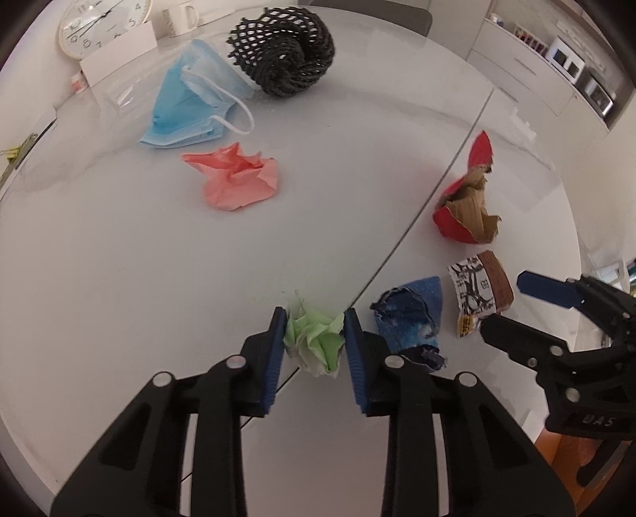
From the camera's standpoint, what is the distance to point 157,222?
151mm

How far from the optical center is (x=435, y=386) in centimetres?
6.9

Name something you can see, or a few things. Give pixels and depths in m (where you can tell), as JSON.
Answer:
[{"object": "round glossy white table", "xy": [118, 258], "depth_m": 0.138}, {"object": "white ceramic mug", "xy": [181, 19]}]

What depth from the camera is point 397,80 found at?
0.257 meters

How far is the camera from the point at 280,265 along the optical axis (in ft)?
0.481

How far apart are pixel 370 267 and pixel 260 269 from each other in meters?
0.068

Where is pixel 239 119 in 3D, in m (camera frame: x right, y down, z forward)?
(-0.070, -0.131, 0.196)

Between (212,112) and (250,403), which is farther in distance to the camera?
(212,112)

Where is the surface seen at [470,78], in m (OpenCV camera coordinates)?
(0.333, -0.384, 0.328)

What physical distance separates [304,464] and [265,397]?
8.1 centimetres

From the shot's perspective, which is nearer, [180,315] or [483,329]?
[483,329]

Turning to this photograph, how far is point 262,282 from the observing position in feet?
0.465

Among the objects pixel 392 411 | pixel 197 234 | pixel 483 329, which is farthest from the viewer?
pixel 197 234

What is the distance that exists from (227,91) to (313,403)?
0.272 meters

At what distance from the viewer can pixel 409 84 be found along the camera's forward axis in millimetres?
256

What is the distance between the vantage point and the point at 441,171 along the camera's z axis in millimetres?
191

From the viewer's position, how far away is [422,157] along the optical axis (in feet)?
0.638

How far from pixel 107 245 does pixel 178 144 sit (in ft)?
0.349
